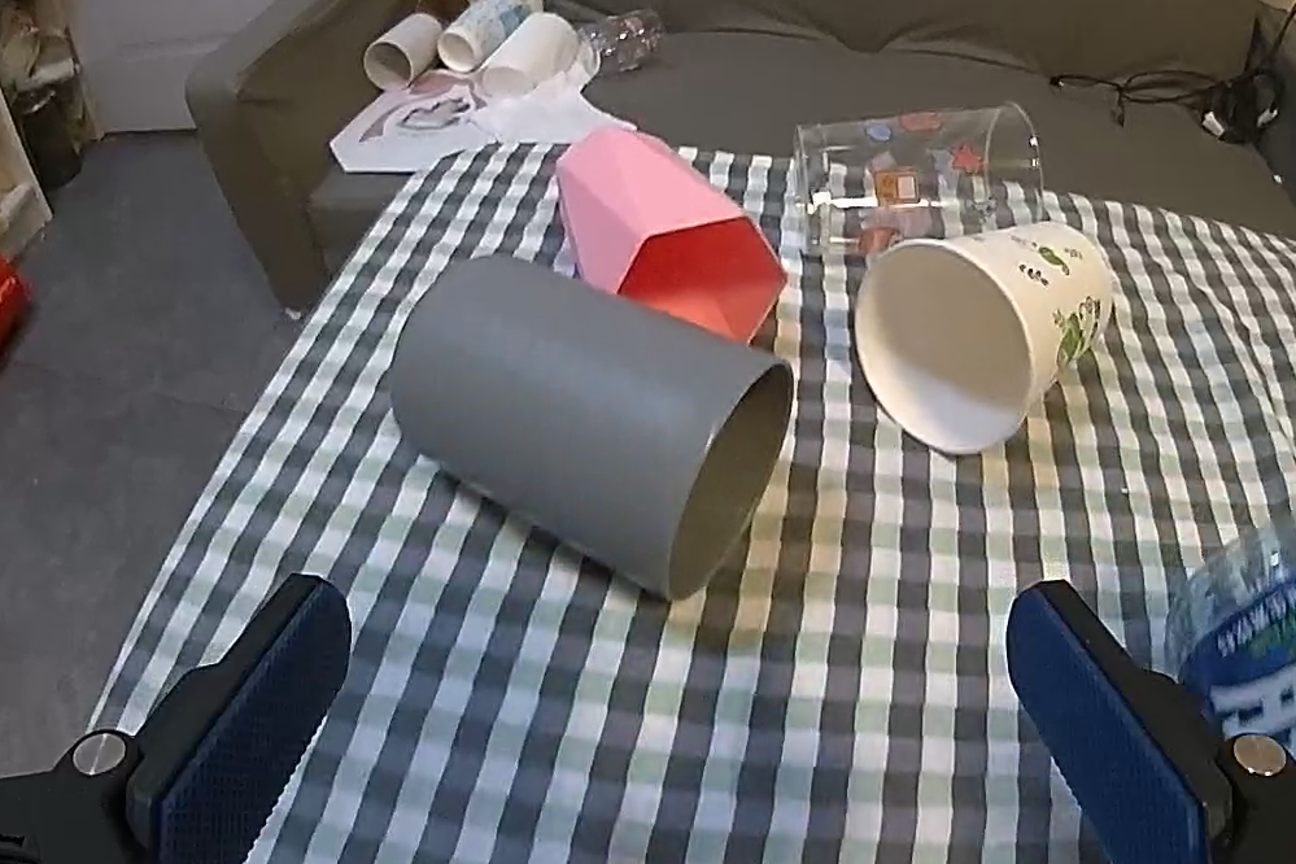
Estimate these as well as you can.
1. If y counts upward from the bottom of the image, does max(y of the grey cup located at (594, 414), y of the white paper cup located at (408, 46)) equal the y of the grey cup located at (594, 414)?
No.
2. If the gripper traveled in a straight line from the camera to each object, which trip would be longer, the grey cup located at (594, 414) or the white paper cup located at (408, 46)?
The white paper cup.
3. Printing this photo line by line beginning at the top, would the grey cup located at (594, 414) start printing earlier than the white paper cup located at (408, 46)?
No.
4. If the camera may only move in a straight line, which of the white paper cup located at (408, 46) or the grey cup located at (594, 414) is the longer trip to bump?
The white paper cup.
